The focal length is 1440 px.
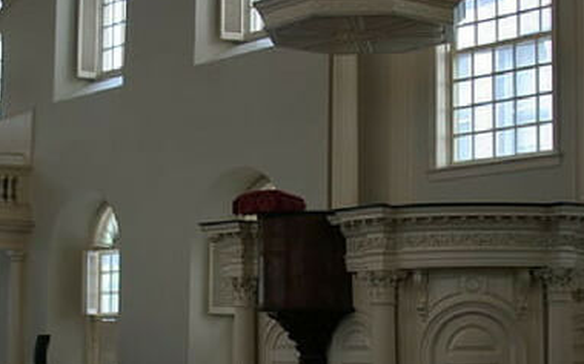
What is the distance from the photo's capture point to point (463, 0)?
48.4ft

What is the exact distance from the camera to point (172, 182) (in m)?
19.9

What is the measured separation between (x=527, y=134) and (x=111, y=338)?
30.6ft

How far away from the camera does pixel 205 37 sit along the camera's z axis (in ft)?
65.3

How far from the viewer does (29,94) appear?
23.5 m

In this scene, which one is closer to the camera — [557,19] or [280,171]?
[557,19]

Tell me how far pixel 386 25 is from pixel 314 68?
2.92 m

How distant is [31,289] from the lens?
75.1ft

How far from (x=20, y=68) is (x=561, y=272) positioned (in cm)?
1304

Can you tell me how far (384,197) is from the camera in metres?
16.7

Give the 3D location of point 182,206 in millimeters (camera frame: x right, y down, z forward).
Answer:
(-1510, 338, 19696)

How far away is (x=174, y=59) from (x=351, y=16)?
6453 millimetres

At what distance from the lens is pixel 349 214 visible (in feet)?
44.8

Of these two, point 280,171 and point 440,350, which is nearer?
point 440,350

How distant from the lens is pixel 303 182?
17.5 meters

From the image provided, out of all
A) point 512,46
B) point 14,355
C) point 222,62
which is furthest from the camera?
point 14,355

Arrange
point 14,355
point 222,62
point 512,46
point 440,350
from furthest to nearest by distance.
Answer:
point 14,355, point 222,62, point 512,46, point 440,350

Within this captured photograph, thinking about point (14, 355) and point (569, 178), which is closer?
point (569, 178)

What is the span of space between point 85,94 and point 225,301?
467 centimetres

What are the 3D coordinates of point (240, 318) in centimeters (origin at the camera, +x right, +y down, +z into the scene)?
(-54, 144, 1506)

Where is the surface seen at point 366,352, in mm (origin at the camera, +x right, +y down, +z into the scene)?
(706, 1617, 13629)

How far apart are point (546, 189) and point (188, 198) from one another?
620 cm

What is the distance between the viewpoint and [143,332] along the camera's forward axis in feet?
66.2
